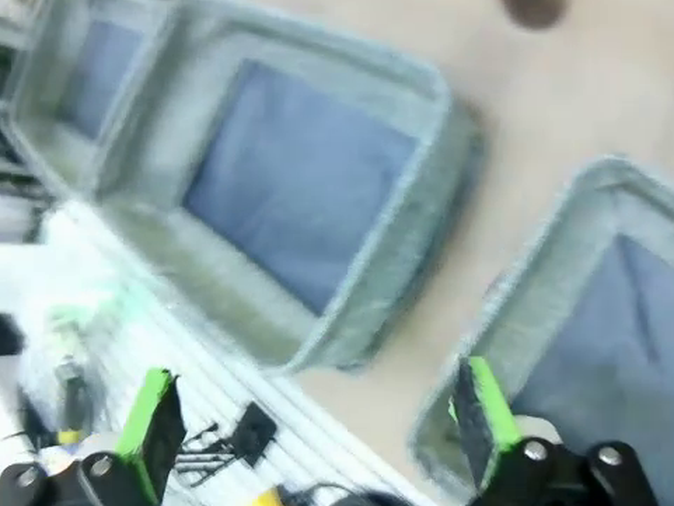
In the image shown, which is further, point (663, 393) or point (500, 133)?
point (500, 133)

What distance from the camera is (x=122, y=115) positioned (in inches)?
17.16

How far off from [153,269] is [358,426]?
0.211m

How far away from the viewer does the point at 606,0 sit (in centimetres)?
31.0

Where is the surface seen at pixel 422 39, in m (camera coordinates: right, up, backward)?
(0.072, 0.173, -0.386)

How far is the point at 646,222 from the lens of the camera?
0.940 feet

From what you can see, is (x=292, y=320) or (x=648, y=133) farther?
(x=292, y=320)

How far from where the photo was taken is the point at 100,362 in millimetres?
793

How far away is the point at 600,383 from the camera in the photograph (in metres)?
0.305

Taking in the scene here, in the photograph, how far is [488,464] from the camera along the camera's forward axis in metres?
0.104

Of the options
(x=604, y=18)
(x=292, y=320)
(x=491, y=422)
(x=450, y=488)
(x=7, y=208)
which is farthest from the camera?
(x=7, y=208)

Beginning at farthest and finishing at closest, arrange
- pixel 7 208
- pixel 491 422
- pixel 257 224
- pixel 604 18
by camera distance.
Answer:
pixel 7 208
pixel 257 224
pixel 604 18
pixel 491 422

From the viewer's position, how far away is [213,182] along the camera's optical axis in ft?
1.591

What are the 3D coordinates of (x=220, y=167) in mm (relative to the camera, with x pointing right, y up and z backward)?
(-113, 84, -482)

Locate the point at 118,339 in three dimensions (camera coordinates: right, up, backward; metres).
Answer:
(-0.358, -0.146, -0.772)

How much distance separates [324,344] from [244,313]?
11.3 cm

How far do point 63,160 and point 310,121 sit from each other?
0.365 m

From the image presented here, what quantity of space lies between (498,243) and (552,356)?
0.090 metres

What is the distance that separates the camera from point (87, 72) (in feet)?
2.016

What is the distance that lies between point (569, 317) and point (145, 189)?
409 mm

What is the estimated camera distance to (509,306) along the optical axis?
1.067ft

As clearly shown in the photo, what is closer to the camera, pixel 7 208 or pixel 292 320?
pixel 292 320

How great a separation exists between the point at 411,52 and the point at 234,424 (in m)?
0.513
